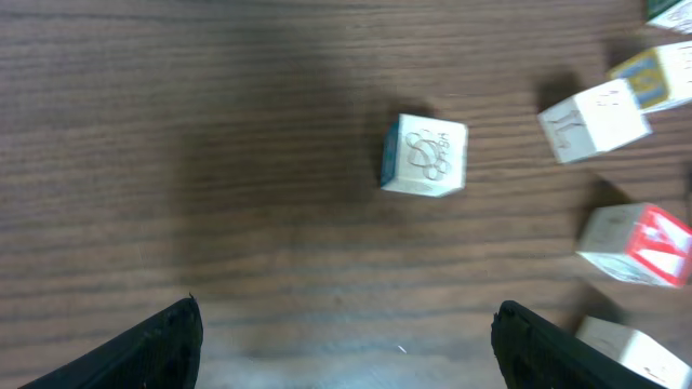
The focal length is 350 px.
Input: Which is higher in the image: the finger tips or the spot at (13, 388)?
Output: the finger tips
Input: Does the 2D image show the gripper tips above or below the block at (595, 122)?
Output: below
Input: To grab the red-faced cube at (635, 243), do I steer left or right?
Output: right
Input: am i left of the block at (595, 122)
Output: yes
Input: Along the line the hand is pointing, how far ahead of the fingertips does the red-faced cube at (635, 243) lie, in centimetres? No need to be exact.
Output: roughly 7 centimetres
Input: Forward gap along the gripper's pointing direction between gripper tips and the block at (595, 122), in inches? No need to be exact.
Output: roughly 4 inches
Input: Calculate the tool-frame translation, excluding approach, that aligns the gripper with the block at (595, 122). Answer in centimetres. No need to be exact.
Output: right: 12 centimetres, up: 3 centimetres
